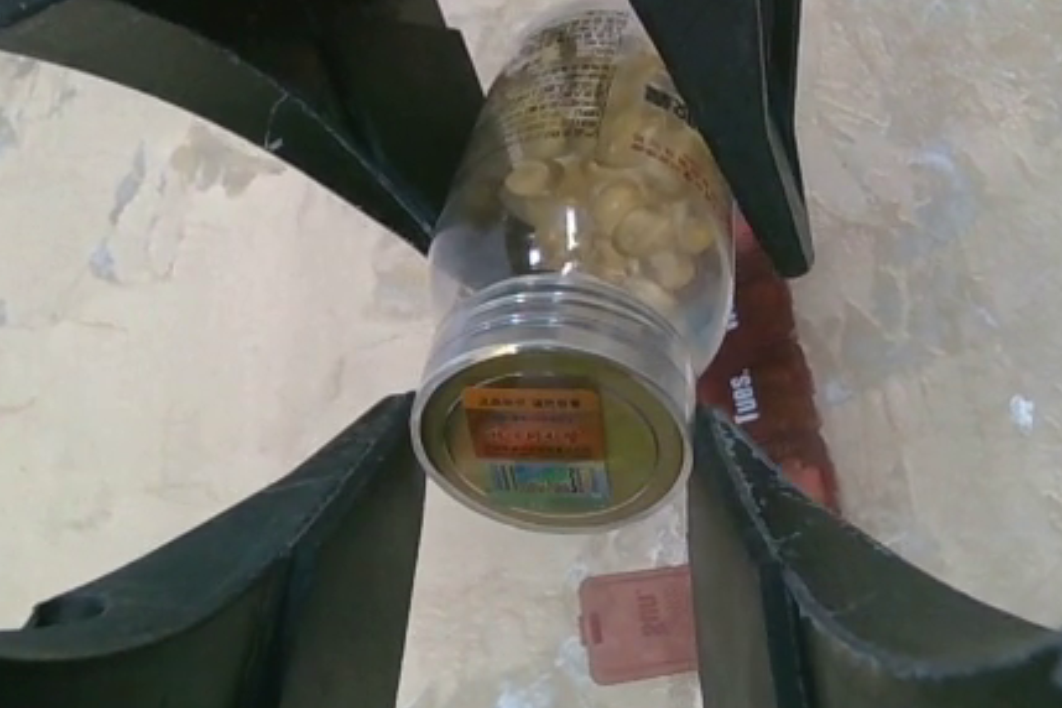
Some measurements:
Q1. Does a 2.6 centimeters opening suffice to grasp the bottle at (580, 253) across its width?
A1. no

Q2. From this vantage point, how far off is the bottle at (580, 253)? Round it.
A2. 14 centimeters

